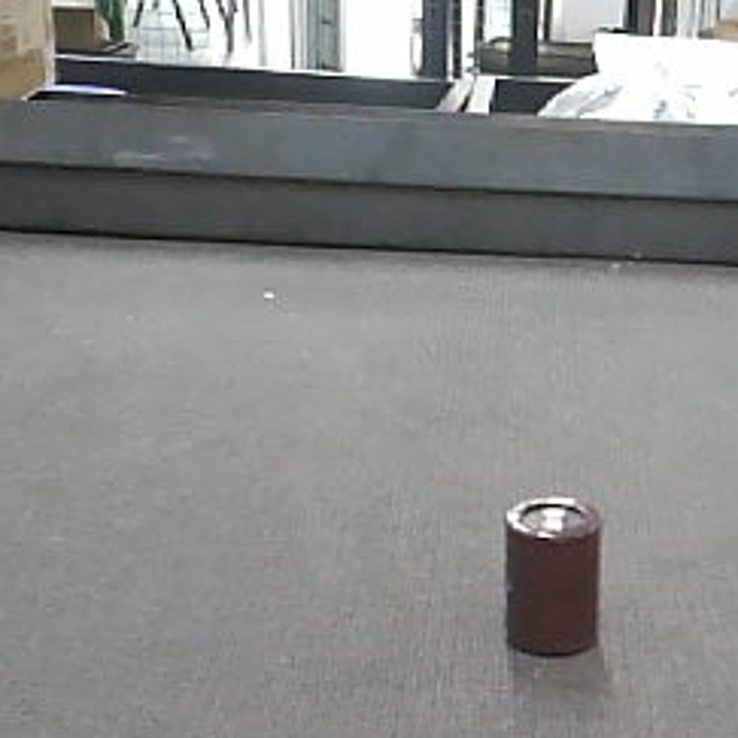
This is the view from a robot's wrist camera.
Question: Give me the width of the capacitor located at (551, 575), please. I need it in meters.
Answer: 0.028 meters.

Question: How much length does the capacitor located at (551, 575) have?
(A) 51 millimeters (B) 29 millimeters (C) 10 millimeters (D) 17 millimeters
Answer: (A)

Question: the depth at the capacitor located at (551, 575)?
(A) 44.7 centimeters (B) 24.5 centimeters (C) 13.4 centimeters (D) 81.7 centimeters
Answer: (A)

